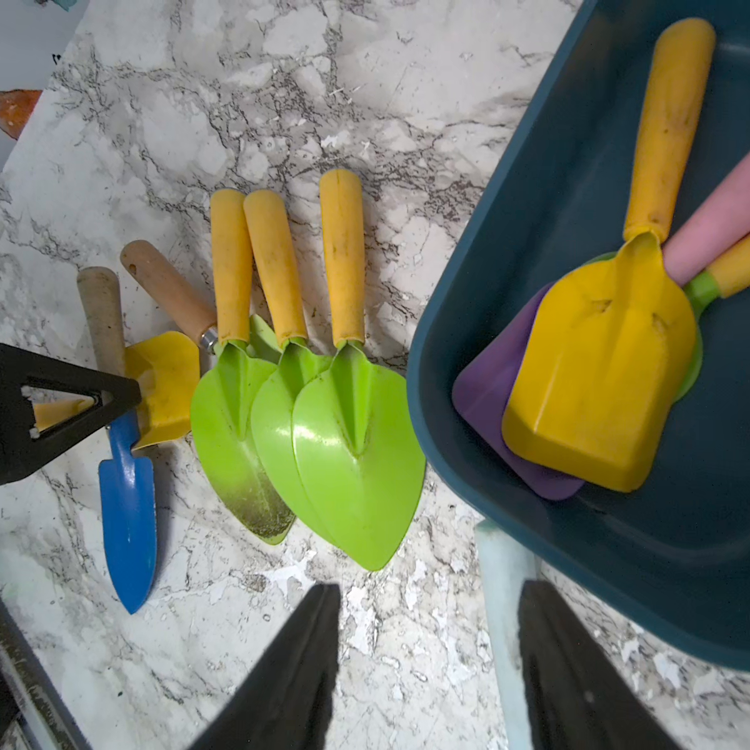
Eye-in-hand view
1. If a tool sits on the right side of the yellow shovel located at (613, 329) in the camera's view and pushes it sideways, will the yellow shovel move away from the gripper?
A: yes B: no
B
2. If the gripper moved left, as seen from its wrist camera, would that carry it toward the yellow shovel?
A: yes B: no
B
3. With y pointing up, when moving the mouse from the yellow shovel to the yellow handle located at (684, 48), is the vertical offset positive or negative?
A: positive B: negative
A
